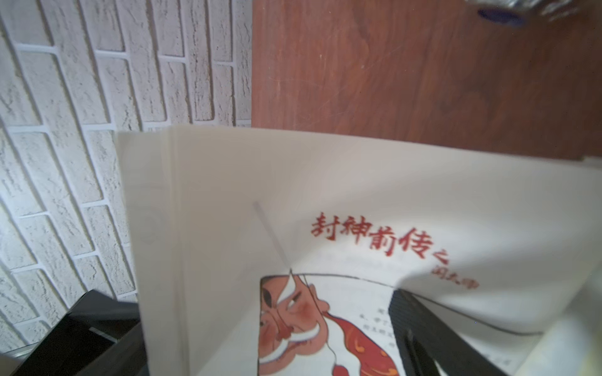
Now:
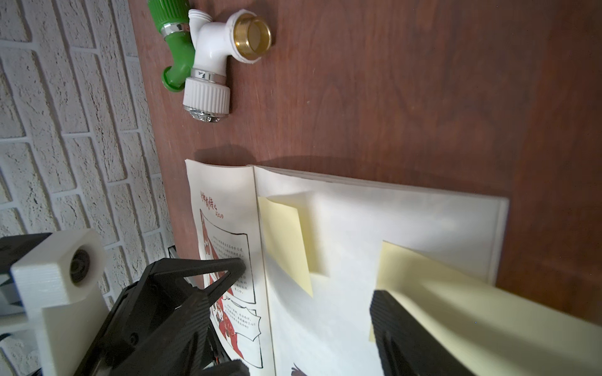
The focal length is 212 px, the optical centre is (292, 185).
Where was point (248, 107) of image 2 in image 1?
out of view
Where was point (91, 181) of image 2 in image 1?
[180, 116]
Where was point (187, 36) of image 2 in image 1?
out of view
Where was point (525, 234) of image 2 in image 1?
out of view
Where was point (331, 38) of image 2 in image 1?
out of view
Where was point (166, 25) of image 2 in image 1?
out of view
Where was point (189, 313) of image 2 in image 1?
on the gripper
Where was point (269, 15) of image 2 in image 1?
out of view
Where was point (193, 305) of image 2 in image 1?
on the gripper
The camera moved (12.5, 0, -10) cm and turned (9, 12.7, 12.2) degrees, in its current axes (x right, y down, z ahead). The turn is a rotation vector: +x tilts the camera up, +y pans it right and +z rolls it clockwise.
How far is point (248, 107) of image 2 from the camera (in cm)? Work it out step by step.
In image 1: out of view, so can't triangulate
Depth ~ 18.1 cm
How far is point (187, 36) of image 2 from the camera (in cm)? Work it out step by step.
In image 1: out of view, so can't triangulate
Depth ~ 20.8 cm
